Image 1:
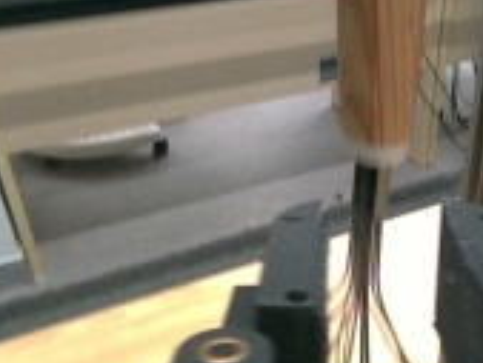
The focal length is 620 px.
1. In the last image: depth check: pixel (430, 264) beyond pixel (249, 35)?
No
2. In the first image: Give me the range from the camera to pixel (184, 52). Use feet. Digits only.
4.8
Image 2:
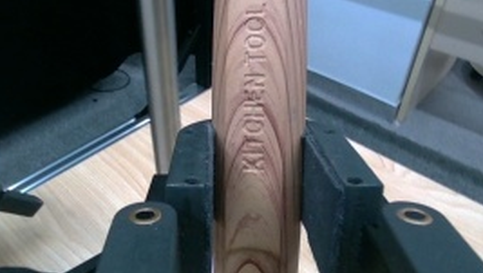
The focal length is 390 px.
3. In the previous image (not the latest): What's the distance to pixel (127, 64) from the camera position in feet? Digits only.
4.7
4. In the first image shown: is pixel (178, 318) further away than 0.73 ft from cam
Yes
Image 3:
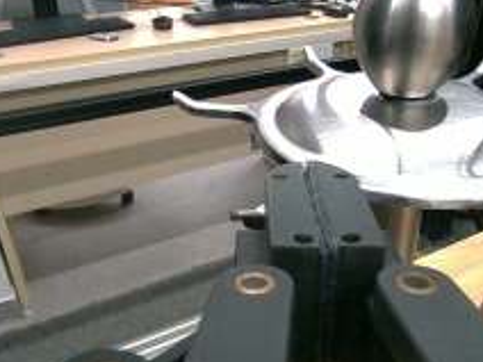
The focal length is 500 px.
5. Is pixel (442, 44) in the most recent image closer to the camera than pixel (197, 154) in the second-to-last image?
No
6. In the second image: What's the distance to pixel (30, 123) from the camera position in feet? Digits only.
5.0
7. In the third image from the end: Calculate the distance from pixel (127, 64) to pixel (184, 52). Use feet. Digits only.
0.4
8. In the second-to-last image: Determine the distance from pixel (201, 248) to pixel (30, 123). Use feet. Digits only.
5.5
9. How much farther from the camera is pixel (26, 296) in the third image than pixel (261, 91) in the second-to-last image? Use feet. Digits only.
4.5
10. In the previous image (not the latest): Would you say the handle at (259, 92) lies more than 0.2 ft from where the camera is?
Yes
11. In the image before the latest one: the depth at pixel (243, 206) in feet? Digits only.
0.3
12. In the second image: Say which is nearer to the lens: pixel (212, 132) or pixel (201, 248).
pixel (201, 248)
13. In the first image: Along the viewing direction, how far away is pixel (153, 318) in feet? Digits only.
1.7
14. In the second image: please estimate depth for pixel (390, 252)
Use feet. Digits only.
0.2
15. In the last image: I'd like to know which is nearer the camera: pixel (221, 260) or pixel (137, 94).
pixel (137, 94)
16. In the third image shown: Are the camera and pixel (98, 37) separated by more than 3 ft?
Yes
